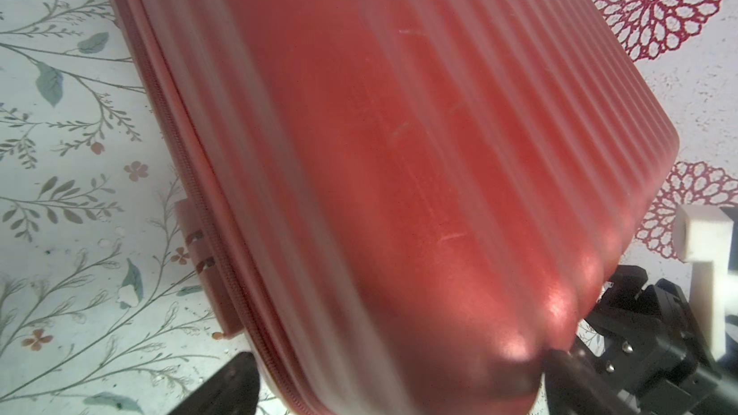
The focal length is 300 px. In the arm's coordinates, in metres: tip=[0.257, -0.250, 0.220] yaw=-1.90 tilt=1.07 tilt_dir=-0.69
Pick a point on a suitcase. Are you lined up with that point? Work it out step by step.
Suitcase: at (422, 135)
Where the gripper would land, going straight down: (409, 365)
Gap right in the image ≈ -0.016 m (measured parallel to the ground, though from here the point appears right of the landing spot)
Gap up in the image ≈ 0.057 m
Image right, in the arm's axes = (cos(yaw), sin(yaw)) = (cos(-1.90), sin(-1.90)) = (-0.323, -0.946)
Image up, in the arm's axes = (-sin(yaw), cos(yaw)) = (0.946, -0.323)
Move = gap right × image right + gap up × image up = -0.016 × (-0.323, -0.946) + 0.057 × (0.946, -0.323) = (0.059, -0.003) m
Target = tip + move = (0.257, -0.250) + (0.059, -0.003) = (0.316, -0.253) m
Distance to move = √(0.059² + (-0.003)²) = 0.059 m
Lined up (within 0.02 m)? 0.059 ≥ 0.02, so no
